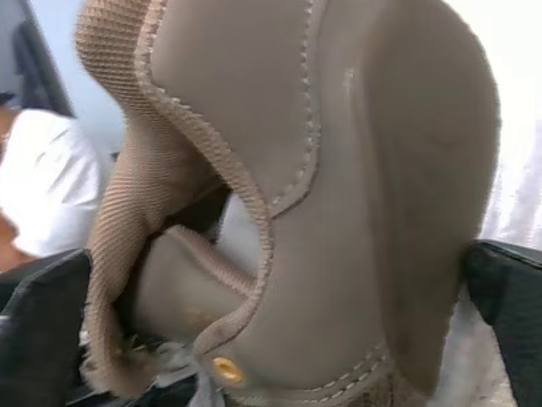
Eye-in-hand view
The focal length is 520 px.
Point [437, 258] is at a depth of 98 millimeters.
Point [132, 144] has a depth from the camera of 101 millimeters.
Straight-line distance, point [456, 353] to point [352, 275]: 35 millimeters.
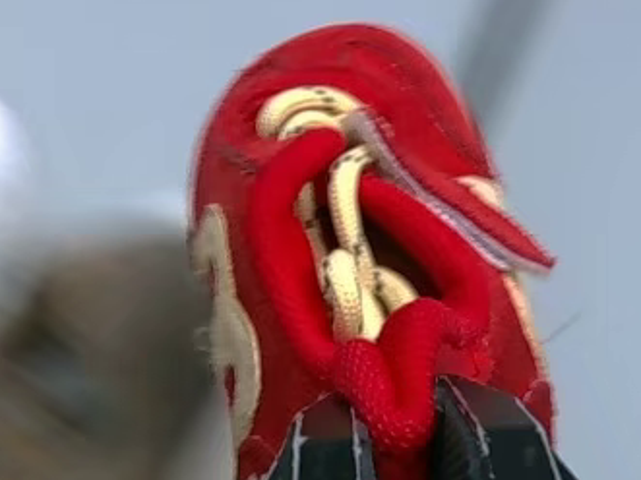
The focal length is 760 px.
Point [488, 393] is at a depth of 86 millimeters.
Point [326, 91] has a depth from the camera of 145 millimeters.
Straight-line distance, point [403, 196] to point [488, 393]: 40 millimeters.
